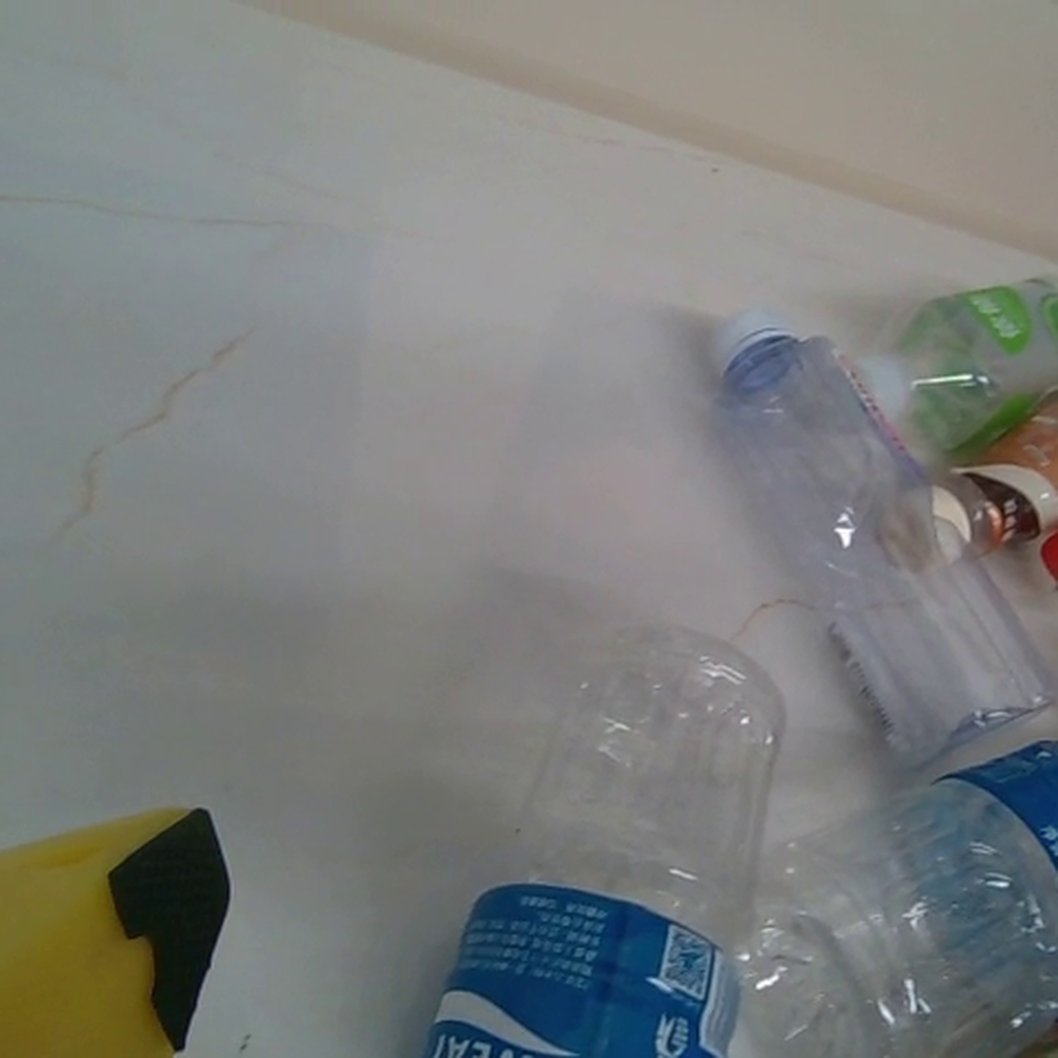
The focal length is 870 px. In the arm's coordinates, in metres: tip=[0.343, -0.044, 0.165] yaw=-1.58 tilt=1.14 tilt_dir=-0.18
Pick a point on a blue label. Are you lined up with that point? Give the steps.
Blue label: at (569, 970)
Spot straight below the gripper: (476, 1004)
Gap right in the image ≈ 0.017 m
Gap up in the image ≈ 0.005 m
Image right, in the arm's axes = (cos(yaw), sin(yaw)) = (cos(-1.58), sin(-1.58)) = (-0.009, -1.000)
Image up, in the arm's axes = (-sin(yaw), cos(yaw)) = (1.000, -0.009)
Move = gap right * image right + gap up * image up = 0.017 * (-0.009, -1.000) + 0.005 * (1.000, -0.009) = (0.005, -0.017) m
Target = tip + move = (0.343, -0.044) + (0.005, -0.017) = (0.348, -0.061) m
Distance to move = sqrt(0.005^2 + (-0.017)^2) = 0.018 m
Lined up (within 0.02 m)? 0.018 < 0.02, so yes
